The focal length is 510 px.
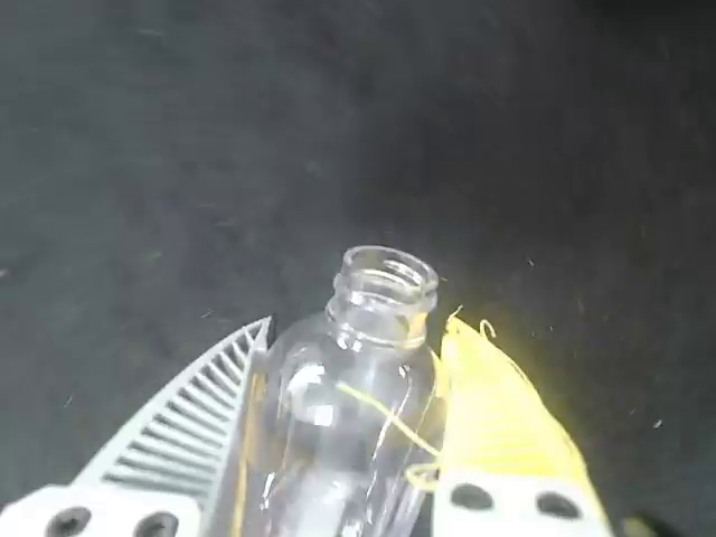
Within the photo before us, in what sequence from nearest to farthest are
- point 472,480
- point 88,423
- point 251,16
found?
point 472,480 → point 251,16 → point 88,423

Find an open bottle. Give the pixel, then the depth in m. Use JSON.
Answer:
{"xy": [355, 385], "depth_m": 0.109}

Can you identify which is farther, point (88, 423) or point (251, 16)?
point (88, 423)

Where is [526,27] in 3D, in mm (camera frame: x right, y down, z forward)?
(47, -61, 133)

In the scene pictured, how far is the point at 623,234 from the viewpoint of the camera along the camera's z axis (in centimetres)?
14.8

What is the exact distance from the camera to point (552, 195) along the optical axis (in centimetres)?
14.7

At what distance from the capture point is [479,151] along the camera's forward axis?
145mm

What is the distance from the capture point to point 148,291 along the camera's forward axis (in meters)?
0.18

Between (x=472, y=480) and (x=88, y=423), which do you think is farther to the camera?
(x=88, y=423)

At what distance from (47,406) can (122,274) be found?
0.229 feet

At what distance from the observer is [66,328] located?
18.6 centimetres

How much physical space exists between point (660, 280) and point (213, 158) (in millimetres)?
139

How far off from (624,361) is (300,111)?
0.13 meters

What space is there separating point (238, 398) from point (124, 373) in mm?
107

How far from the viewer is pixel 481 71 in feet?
0.45

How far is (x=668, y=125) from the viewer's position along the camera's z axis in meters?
0.14

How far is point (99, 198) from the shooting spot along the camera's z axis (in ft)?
0.55

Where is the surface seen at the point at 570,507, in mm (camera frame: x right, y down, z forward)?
(33, 36, 75)
